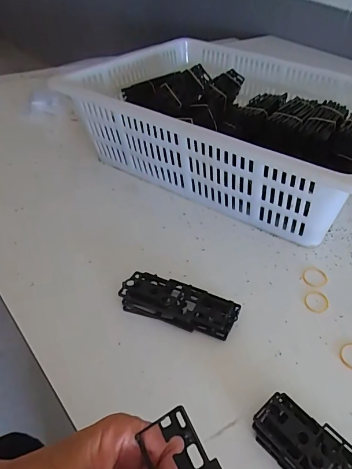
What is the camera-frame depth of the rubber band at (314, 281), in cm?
44.1
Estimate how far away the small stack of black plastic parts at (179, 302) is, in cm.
38.7
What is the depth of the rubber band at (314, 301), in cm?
41.3
